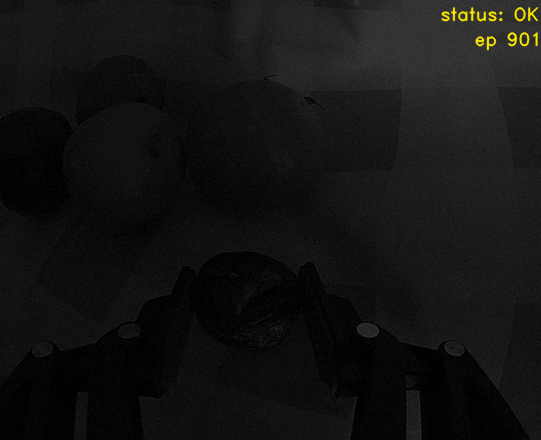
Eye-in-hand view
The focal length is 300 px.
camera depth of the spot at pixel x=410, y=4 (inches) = 4.6
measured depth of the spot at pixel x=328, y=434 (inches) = 3.5
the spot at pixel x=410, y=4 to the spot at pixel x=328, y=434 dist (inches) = 8.1
